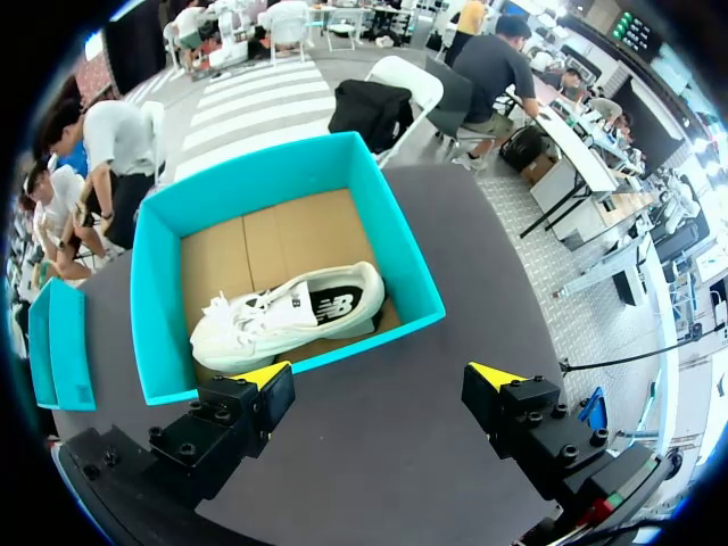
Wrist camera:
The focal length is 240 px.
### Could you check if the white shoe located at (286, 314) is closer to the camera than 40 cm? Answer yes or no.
yes

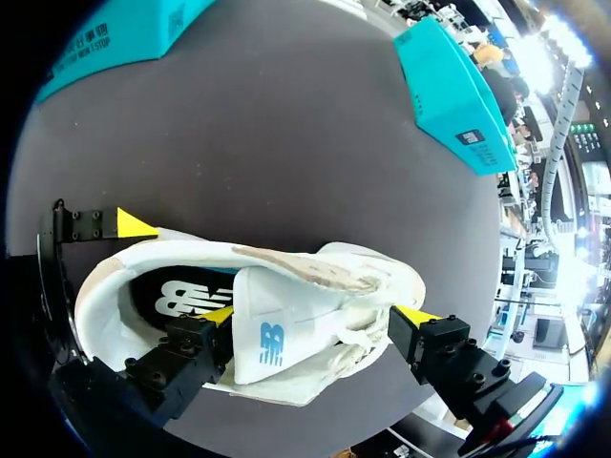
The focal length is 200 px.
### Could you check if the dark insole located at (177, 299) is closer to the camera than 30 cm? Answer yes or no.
yes

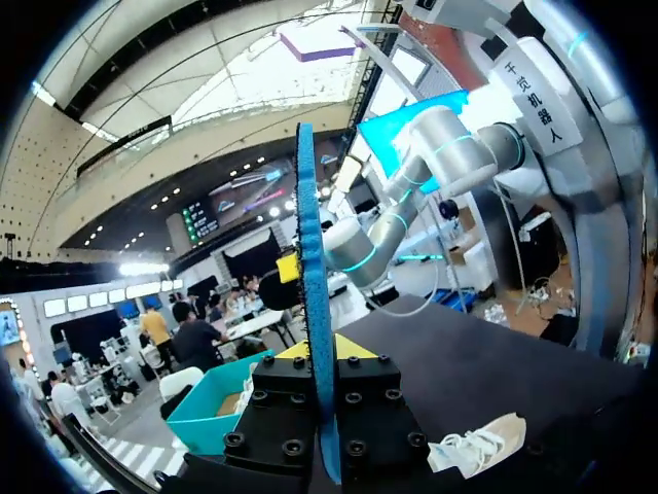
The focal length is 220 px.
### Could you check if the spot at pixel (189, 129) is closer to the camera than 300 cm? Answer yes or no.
no

